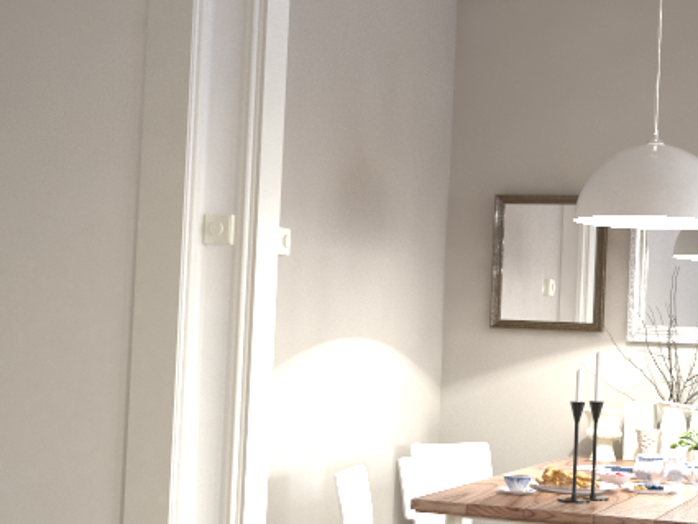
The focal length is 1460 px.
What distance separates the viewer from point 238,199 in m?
4.18

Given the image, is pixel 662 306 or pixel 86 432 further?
pixel 662 306

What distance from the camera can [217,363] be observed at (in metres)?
4.18

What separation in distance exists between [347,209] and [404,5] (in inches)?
37.9

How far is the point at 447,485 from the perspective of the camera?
520cm

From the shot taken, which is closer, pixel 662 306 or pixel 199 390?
pixel 199 390

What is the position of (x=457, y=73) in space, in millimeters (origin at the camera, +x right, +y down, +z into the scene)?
(464, -805, 6216)

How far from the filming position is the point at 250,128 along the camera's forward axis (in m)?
4.18

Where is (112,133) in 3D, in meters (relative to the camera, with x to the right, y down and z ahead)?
(-0.68, -0.37, 4.21)

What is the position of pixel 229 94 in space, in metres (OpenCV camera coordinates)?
(-0.34, -0.48, 4.22)

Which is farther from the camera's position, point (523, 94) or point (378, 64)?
point (523, 94)

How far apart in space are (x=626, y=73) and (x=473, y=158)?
73cm

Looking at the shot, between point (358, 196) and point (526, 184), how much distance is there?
107 centimetres

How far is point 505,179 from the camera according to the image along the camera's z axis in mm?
6103

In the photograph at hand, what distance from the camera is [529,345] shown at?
19.8 ft

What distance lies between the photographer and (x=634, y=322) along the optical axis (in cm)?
583

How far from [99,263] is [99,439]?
0.50 metres

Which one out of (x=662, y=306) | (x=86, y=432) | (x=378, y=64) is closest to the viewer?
(x=86, y=432)

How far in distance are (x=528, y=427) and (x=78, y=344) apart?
94.1 inches

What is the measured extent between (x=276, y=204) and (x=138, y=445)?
2.63 feet

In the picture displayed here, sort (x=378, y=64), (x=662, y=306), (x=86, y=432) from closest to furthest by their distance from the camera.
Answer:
(x=86, y=432), (x=378, y=64), (x=662, y=306)

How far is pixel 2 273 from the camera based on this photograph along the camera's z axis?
433 cm

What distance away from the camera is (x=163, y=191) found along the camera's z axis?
4.12m
